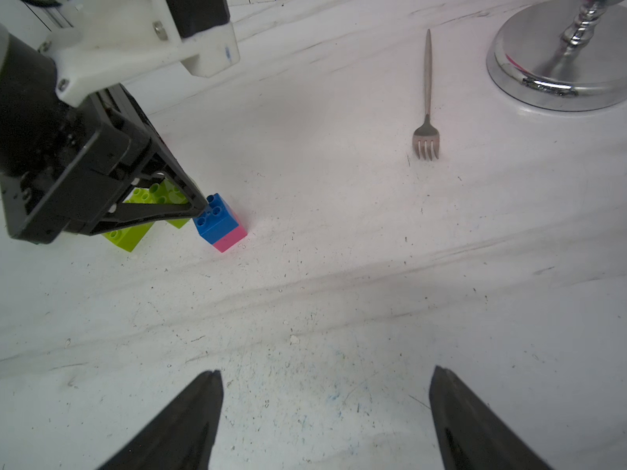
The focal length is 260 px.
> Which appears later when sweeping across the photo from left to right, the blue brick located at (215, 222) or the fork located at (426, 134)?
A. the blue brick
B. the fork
B
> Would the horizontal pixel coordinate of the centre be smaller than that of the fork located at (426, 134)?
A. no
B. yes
B
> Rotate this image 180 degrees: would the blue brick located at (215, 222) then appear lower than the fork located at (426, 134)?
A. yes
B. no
B
